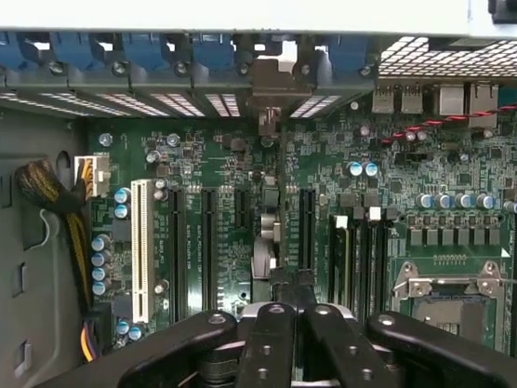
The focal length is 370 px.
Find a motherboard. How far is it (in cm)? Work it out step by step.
Pixel: (402, 225)
Edges: (91, 218), (516, 224)
Size in pixels = sqrt((516 - 91)**2 + (224 - 218)**2) = 425 px
Real size ~ 27.5 cm
Depth = focal length * real size / size in pixels = 370 * 27.5 / 425 = 23.9 cm
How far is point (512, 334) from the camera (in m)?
0.242
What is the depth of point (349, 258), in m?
0.230
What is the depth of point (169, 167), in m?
0.228
